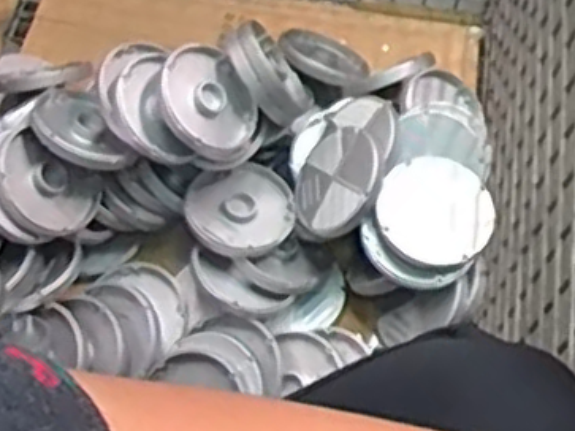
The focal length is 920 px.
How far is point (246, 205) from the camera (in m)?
1.16
